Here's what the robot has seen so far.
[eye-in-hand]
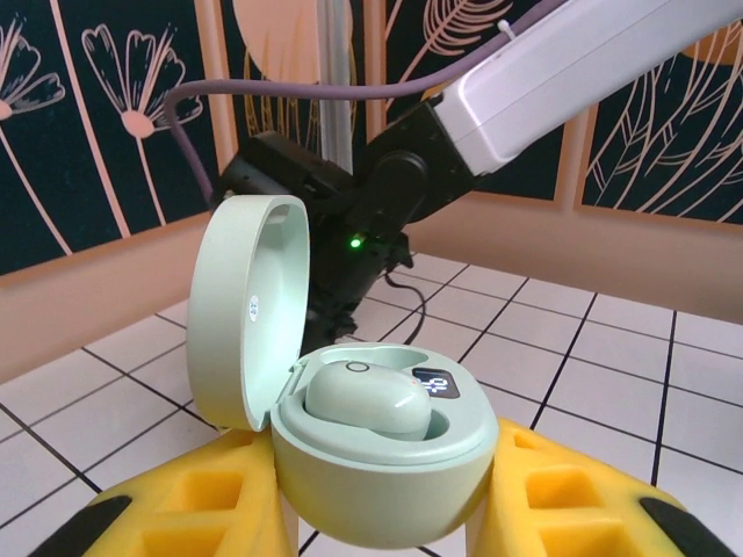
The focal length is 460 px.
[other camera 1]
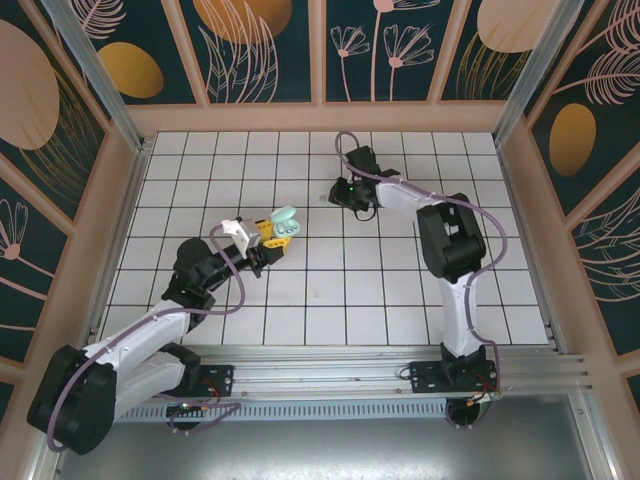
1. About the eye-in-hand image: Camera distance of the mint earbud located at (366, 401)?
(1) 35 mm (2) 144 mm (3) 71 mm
3
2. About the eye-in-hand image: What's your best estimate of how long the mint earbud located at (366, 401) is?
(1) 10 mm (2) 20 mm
2
